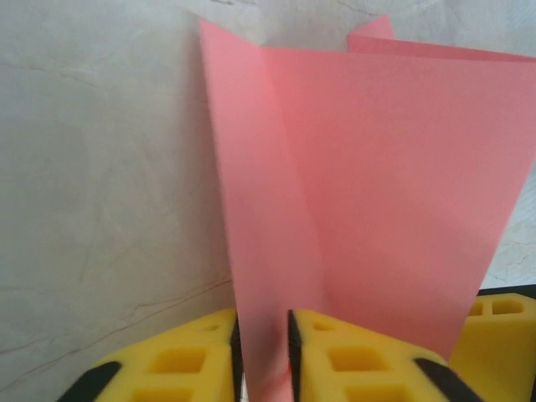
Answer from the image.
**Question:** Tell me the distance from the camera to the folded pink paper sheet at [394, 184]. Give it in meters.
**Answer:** 0.104 meters

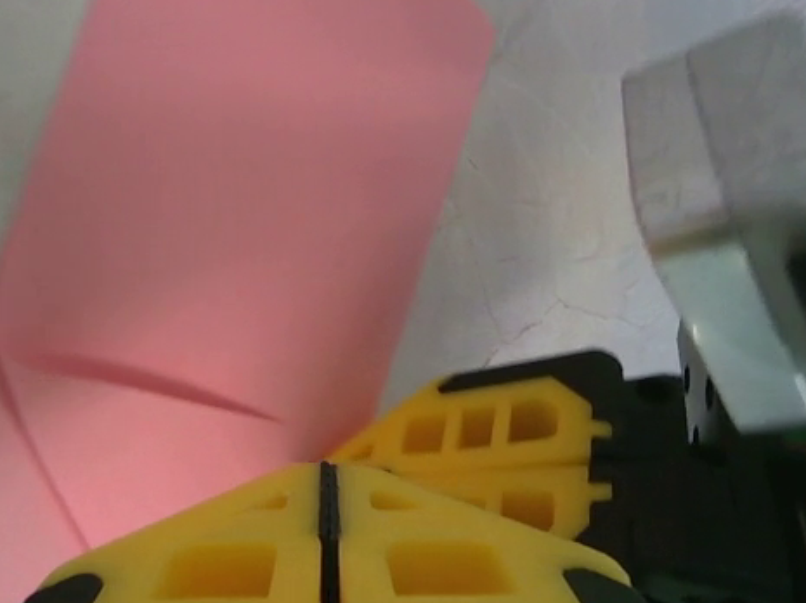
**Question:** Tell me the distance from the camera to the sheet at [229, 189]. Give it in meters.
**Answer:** 0.126 meters

